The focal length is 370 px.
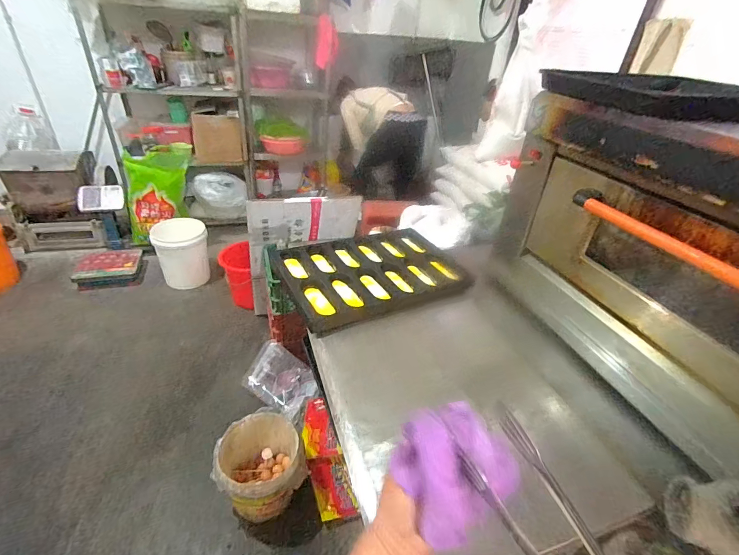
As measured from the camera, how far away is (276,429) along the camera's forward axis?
55.58 inches

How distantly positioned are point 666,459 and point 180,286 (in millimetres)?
2376

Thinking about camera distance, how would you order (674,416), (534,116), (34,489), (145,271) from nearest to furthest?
1. (674,416)
2. (534,116)
3. (34,489)
4. (145,271)

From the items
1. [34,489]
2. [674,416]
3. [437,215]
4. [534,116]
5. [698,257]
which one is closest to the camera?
[698,257]

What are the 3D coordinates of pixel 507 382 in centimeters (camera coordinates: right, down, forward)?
(36.9, 28.0, 98.2)

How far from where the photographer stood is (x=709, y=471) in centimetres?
79.6

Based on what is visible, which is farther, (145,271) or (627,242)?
(145,271)

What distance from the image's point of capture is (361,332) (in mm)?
1064

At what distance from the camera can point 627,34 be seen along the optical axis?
2.008m

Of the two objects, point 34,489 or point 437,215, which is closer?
point 34,489

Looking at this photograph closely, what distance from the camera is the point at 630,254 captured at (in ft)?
2.996

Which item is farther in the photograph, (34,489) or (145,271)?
(145,271)

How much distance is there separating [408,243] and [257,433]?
912 millimetres

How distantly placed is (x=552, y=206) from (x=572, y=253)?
0.514 feet

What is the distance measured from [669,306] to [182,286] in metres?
2.358

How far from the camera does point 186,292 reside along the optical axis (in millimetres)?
2558

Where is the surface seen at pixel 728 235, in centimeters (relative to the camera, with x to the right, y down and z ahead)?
(70.1, -8.2, 71.8)

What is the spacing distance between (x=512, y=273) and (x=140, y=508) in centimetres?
152.4

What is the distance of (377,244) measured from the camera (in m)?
1.413

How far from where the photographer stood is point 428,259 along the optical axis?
1.366 m

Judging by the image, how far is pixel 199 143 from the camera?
2584 mm

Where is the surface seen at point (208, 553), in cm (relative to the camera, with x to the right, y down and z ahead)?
(-50.0, 85.4, 114.0)

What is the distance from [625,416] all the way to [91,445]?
186.4cm
